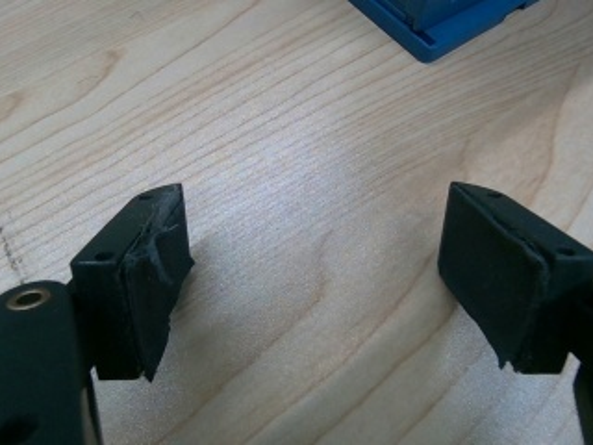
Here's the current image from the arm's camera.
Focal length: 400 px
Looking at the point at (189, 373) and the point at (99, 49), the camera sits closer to the point at (189, 373).
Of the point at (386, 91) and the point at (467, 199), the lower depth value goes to the point at (467, 199).
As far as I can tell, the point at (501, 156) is 124 mm from the camera.
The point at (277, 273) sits 106 mm from the camera.
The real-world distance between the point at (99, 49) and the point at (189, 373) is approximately 116 mm.
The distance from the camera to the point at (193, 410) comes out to 91 mm.
